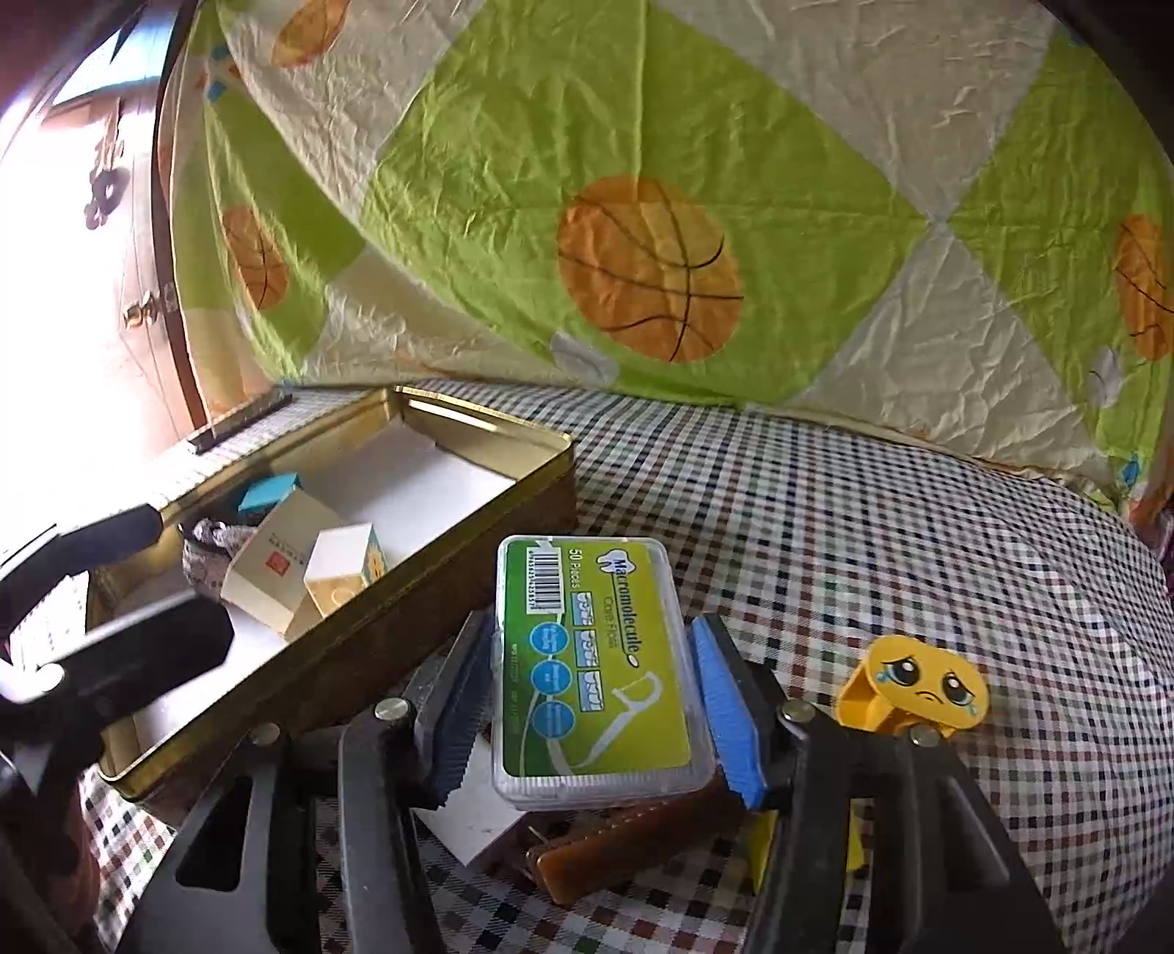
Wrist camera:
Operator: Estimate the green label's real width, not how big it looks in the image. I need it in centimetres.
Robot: 4.2 centimetres
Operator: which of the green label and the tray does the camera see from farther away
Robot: The tray
